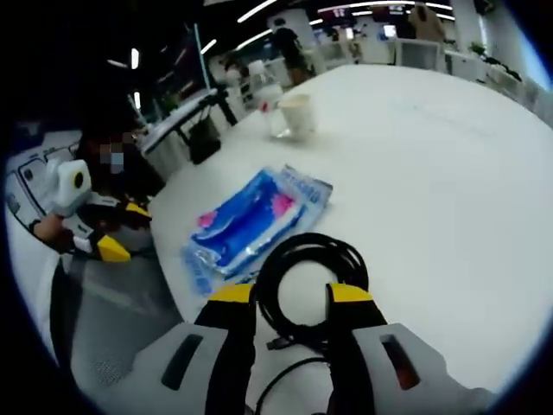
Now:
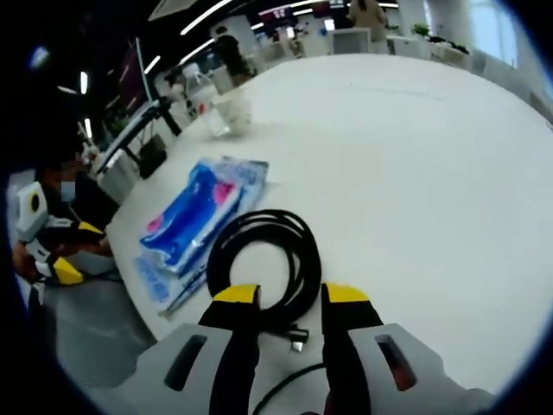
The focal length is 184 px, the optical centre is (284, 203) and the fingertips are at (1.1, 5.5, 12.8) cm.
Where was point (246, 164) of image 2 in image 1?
[310, 182]
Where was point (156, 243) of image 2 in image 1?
[209, 243]
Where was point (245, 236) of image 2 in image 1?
[299, 254]
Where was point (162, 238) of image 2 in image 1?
[215, 238]
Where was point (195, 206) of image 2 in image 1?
[252, 212]
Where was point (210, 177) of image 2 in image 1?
[272, 188]
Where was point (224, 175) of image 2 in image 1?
[285, 188]
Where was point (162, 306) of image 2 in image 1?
[202, 300]
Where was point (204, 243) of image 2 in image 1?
[258, 252]
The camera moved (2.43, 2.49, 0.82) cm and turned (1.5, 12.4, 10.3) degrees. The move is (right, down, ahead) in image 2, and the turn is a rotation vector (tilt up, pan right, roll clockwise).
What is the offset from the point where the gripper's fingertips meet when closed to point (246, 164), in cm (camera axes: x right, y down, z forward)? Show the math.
Match in image 1: (310, 182)
Lens distortion: small
With the camera's turn undone = (310, 182) rotated by (-1.5, -12.4, -10.3) degrees = (266, 186)
Shift in y = 186 − 164 = 22 px
Pixels from centre = 186 − 203 = -17 px
Depth = (focal length × move down − pixels from centre × move ahead) ÷ shift = (184 × 2.49 − (-17) × 0.82) ÷ 22 = (458.16 − (-13.94)) ÷ 22 = 472.1 ÷ 22 = 21.5 cm
Right of the camera = (x − centre x) × depth ÷ focal length = (246 − 284) × 21.5 ÷ 184 = -4.4 cm
Down from the camera = (y − centre y) × depth ÷ focal length = (164 − 203) × 21.5 ÷ 184 = -4.6 cm
Offset = (right, down, depth) − fingertips = (-4.4, -4.6, 21.5) − (1.1, 5.5, 12.8) = (-5.5, -10.1, 8.7) cm
Between the fingers? no
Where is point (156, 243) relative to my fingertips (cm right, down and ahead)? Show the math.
Match in image 1: (209, 243)
Lens distortion: too large to triangulate
Depth by eye ≈ 16.7 cm
Right of the camera ≈ -14.4 cm
Down from the camera ≈ 4.5 cm
Offset = (right, down, depth) − fingertips = (-14.4, 4.5, 16.7) − (1.1, 5.5, 12.8) = (-15.5, -1.0, 3.9) cm
Between the fingers? no
